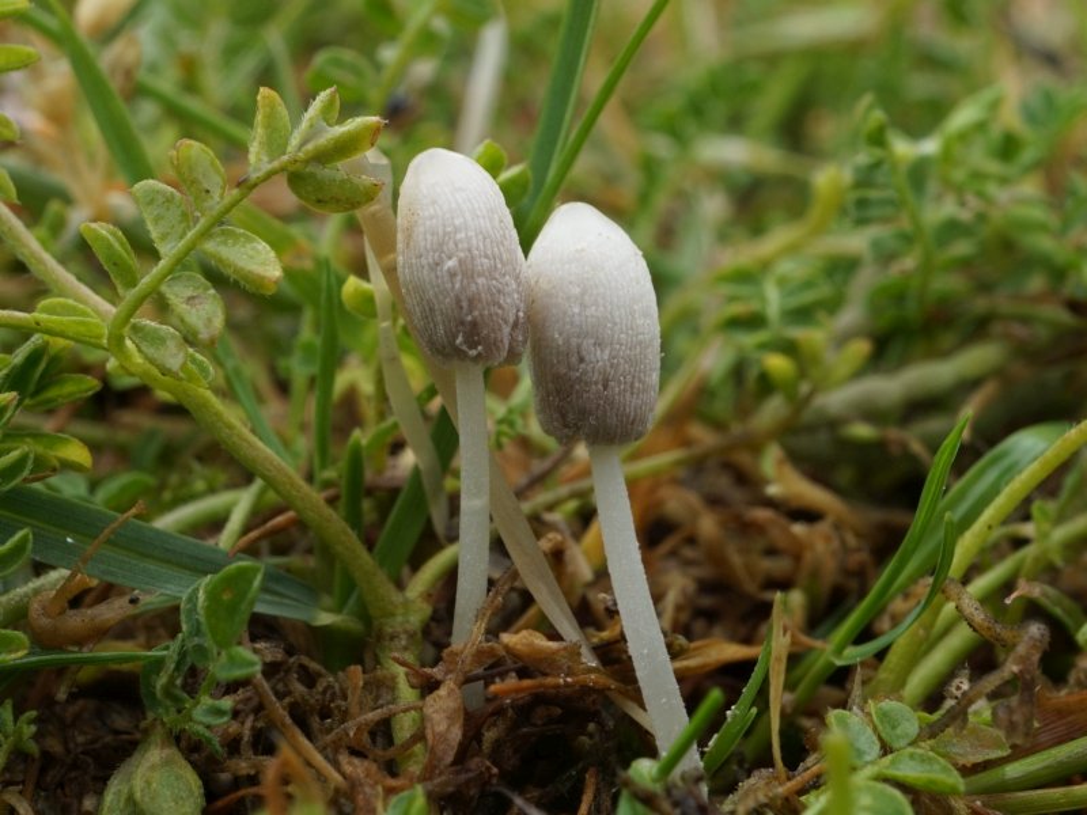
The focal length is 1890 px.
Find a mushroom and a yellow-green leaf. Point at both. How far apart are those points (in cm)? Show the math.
Mushroom: at (603, 408), depth ≈ 13.4 cm
Yellow-green leaf: at (243, 258), depth ≈ 13.3 cm
Gap across the image ≈ 2.7 cm
Depth gap = 13.4 - 13.3 = 0.1 cm
Straight-line distance = √(gap across the image² + depth gap²) = √(2.7² + 0.1²) = 2.7 cm
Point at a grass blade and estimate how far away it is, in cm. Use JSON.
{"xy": [325, 370], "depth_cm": 15.8}
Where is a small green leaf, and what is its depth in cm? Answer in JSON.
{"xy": [332, 188], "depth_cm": 13.2}
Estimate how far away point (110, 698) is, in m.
0.154
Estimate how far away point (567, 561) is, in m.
0.162
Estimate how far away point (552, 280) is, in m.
0.133
